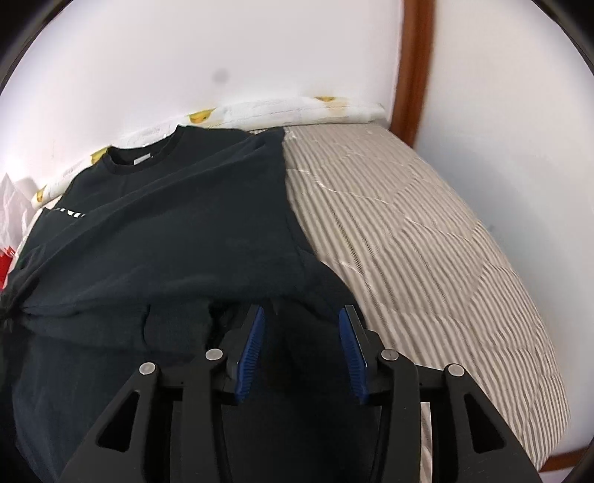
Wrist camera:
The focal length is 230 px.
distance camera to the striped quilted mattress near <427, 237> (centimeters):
21
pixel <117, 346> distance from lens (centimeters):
12
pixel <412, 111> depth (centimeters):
41
